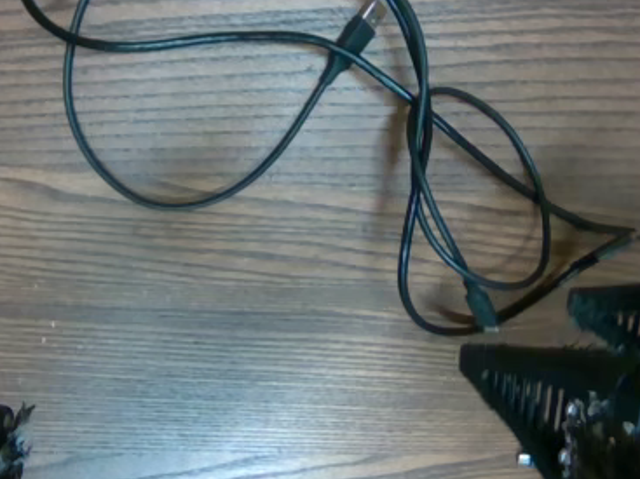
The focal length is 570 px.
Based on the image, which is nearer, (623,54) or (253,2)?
(253,2)

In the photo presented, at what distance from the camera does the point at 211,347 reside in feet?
1.07

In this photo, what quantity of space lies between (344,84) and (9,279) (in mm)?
211

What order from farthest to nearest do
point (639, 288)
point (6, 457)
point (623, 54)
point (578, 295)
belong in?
point (623, 54) → point (578, 295) → point (639, 288) → point (6, 457)

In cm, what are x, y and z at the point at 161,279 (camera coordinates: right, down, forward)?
(-8.9, 2.2, 31.4)

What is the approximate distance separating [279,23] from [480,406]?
256 mm

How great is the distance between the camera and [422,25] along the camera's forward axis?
30.9 cm

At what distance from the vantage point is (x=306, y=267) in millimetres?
324

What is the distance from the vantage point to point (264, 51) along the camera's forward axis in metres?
0.30

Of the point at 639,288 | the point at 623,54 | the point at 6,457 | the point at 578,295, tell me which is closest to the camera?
the point at 6,457

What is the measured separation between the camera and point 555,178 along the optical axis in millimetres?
335

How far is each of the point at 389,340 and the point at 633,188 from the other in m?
0.17

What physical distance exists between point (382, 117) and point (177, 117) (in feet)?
0.37

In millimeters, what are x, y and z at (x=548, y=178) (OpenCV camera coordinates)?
(133, -36, 335)

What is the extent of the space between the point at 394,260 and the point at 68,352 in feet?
0.63

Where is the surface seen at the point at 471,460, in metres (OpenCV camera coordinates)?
(0.096, 0.141, 0.362)

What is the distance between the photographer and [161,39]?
0.29 m

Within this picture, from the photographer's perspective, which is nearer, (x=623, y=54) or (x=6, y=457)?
(x=6, y=457)

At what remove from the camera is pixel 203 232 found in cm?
31.2

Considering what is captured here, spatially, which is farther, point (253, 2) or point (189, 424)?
point (189, 424)

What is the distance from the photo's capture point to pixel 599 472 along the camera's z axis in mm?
88

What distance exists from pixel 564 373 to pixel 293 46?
0.21 metres

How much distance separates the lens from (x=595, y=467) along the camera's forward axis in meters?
0.09
